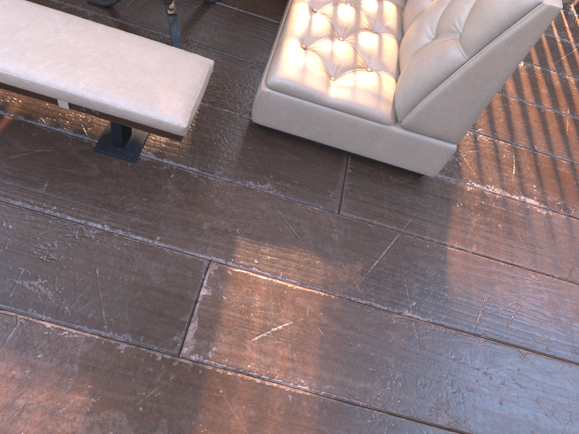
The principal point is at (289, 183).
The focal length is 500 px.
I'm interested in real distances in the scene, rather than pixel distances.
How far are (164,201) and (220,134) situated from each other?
371 mm

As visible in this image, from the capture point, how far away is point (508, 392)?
1.62 m

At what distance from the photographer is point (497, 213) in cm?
203

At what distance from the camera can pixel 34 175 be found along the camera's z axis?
5.49 ft

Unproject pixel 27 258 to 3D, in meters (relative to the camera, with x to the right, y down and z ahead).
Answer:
(-0.79, 0.23, 1.51)

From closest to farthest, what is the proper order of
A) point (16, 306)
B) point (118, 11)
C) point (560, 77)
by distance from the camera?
point (16, 306) < point (118, 11) < point (560, 77)

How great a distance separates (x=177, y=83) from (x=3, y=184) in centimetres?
68

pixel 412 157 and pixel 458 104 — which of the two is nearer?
pixel 458 104

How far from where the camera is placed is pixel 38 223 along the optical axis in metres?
1.58

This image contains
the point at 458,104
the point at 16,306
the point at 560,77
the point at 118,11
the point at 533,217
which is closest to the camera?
the point at 16,306

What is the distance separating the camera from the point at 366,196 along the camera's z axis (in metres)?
1.93

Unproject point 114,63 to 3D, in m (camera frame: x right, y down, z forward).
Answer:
(-0.52, -0.36, 1.49)

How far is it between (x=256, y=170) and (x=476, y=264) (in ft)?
2.94

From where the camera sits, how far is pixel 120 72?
4.86 feet

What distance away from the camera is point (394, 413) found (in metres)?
1.50

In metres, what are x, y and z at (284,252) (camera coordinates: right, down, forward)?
(-0.02, 0.24, 1.72)

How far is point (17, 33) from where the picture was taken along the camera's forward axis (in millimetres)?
1475

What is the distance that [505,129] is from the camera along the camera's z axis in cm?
234

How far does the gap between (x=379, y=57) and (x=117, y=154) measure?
1045 millimetres

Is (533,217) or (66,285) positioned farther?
(533,217)

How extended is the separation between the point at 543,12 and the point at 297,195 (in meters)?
0.97

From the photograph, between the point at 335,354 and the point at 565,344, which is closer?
the point at 335,354

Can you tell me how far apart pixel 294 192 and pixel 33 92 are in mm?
919
